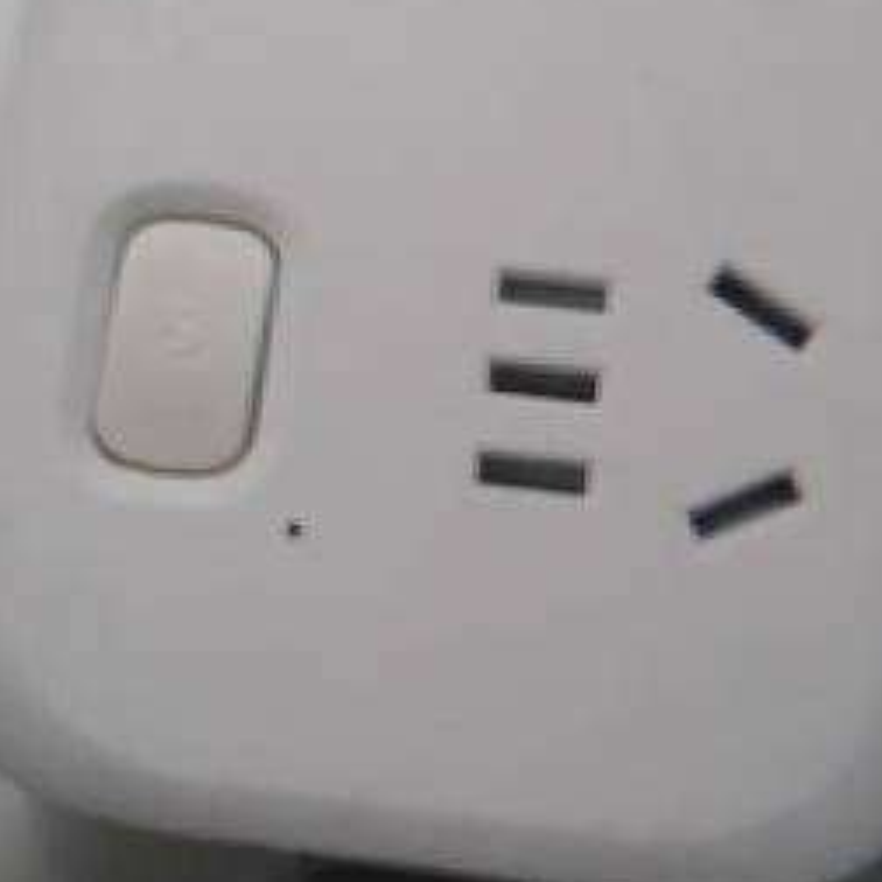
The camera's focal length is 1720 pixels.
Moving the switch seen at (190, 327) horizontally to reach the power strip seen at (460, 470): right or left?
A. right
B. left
A
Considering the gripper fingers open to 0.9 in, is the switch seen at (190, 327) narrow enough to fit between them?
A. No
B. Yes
B
